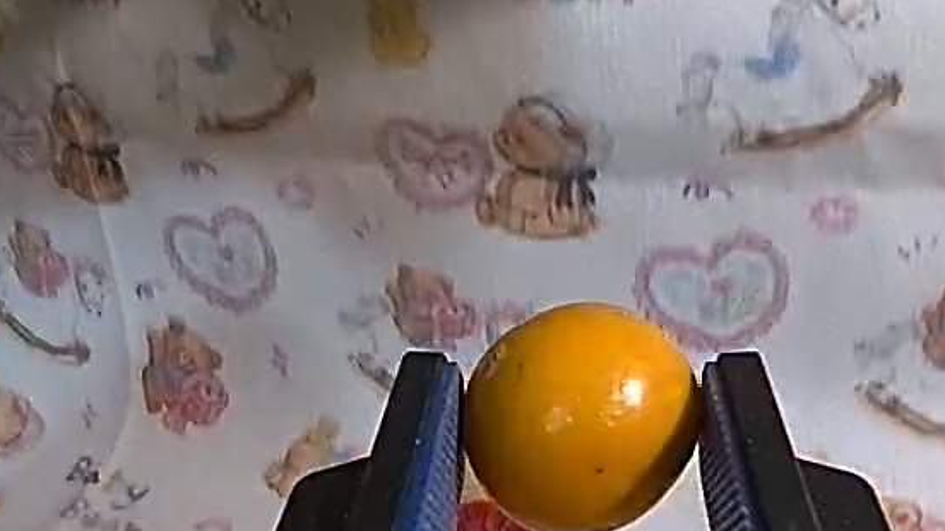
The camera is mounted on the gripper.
The small yellow fruit located at (584, 411) measures 0.026 m across.
